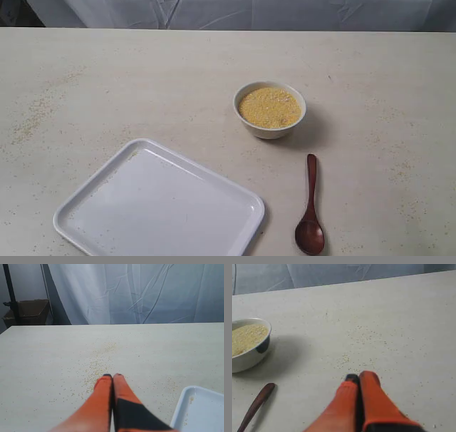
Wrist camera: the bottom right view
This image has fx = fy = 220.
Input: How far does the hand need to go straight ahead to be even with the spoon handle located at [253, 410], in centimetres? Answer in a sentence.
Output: The spoon handle located at [253, 410] lies ahead of the gripper tips, along the gripper axis, by 15.6cm.
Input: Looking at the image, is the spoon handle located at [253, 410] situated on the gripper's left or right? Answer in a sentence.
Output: To center on the spoon handle located at [253, 410], the arm must translate left.
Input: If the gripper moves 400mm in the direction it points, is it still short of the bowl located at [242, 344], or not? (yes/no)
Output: No.
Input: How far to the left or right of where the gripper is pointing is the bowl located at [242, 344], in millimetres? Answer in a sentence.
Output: The side-to-side move that centers the gripper on the bowl located at [242, 344] is 200mm to the left.
